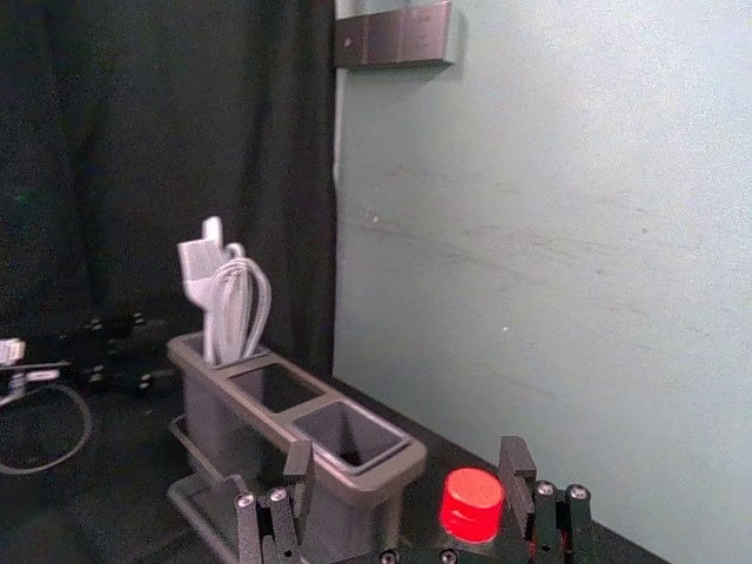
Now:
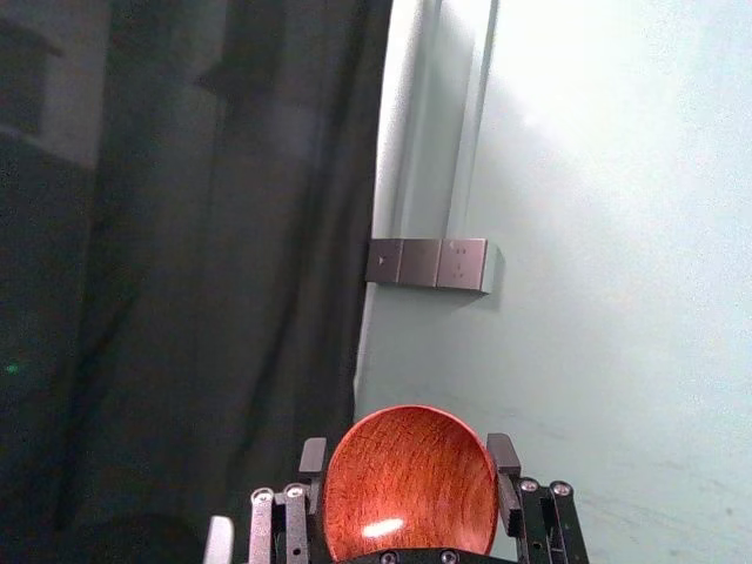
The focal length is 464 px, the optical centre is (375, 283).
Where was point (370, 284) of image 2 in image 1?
[340, 71]
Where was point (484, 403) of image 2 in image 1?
[451, 172]
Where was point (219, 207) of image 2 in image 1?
out of view
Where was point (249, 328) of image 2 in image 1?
[226, 123]
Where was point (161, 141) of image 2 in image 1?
out of view
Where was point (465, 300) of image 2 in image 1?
[432, 73]
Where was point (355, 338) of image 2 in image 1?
[331, 129]
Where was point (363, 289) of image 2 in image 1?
[333, 76]
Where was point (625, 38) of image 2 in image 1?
out of view
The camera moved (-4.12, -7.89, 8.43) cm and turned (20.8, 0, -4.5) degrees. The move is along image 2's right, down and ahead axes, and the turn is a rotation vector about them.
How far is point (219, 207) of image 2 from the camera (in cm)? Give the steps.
In image 1: out of view, so can't triangulate
Estimated depth ≈ 81.0 cm
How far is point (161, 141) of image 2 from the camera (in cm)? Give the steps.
In image 1: out of view, so can't triangulate
Estimated depth ≈ 73.8 cm
